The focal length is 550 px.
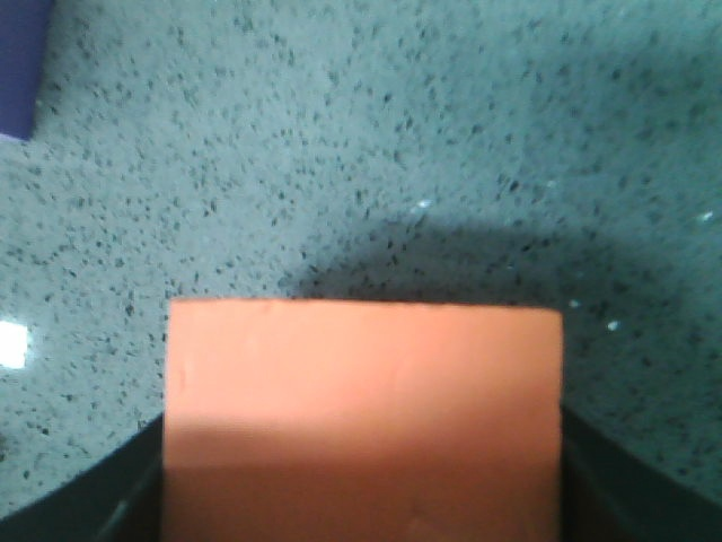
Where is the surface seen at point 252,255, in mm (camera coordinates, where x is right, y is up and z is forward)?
(-31, 1, 161)

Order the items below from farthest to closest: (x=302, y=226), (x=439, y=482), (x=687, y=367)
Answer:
1. (x=302, y=226)
2. (x=687, y=367)
3. (x=439, y=482)

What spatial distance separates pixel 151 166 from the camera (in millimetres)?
171

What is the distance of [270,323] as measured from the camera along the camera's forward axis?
80 millimetres

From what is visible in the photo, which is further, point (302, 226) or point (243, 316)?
point (302, 226)

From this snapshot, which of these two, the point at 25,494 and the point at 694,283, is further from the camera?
the point at 25,494

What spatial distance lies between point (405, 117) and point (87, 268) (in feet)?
0.353

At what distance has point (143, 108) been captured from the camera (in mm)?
173

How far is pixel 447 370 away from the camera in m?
0.079

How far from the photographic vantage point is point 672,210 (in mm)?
137

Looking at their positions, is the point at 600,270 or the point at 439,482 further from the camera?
the point at 600,270

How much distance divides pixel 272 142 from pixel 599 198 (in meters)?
0.091

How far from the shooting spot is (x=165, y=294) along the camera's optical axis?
0.548ft

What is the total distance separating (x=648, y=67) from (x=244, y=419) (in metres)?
0.130

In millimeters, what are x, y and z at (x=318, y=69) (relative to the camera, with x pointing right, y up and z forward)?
(-11, 55, 161)

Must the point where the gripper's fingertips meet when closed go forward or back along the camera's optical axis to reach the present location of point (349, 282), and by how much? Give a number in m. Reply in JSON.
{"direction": "forward", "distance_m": 0.038}

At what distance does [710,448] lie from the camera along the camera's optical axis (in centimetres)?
13.2

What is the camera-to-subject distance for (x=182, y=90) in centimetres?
17.1

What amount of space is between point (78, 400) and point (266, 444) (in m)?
0.116

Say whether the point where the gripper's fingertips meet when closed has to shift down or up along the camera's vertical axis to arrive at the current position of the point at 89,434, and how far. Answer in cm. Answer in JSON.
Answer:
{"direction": "down", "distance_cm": 2.1}

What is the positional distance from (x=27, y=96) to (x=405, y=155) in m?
0.123

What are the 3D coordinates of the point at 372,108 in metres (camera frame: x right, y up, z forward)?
(0.004, 0.042, 0.157)

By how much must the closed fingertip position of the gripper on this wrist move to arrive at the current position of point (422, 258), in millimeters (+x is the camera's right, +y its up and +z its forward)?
(15, 32, 34)

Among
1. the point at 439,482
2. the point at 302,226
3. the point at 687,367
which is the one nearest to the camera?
the point at 439,482

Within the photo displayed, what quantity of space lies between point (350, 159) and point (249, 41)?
0.160 ft

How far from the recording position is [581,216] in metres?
0.142

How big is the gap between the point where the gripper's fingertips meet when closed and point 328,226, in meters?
0.058
